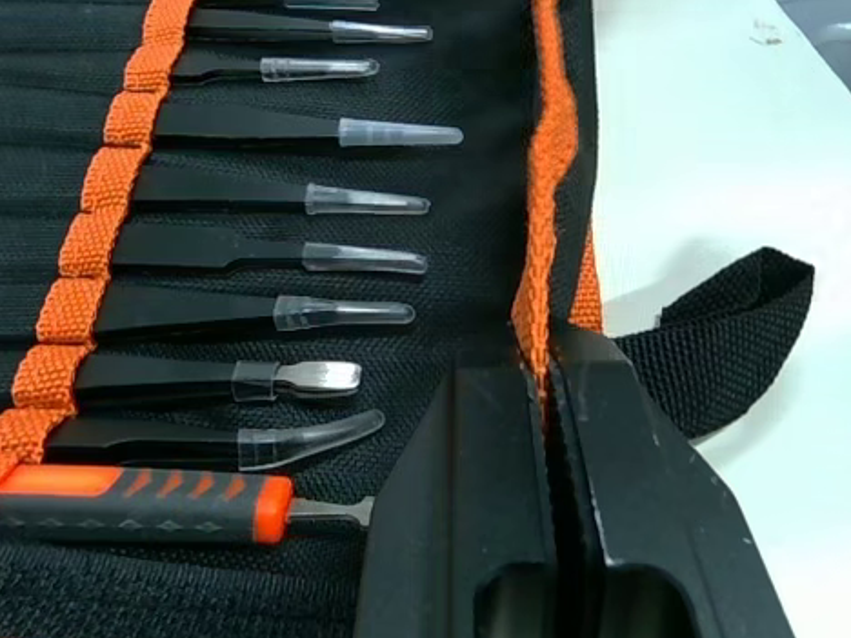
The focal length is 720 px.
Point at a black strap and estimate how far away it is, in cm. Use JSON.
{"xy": [719, 346], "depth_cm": 10.7}
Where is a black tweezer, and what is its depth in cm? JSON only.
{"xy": [226, 26], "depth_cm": 16.5}
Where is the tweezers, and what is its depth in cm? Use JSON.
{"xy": [164, 186], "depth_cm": 13.5}
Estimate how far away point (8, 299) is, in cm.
12.1
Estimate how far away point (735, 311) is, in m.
0.110
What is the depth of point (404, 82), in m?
0.155
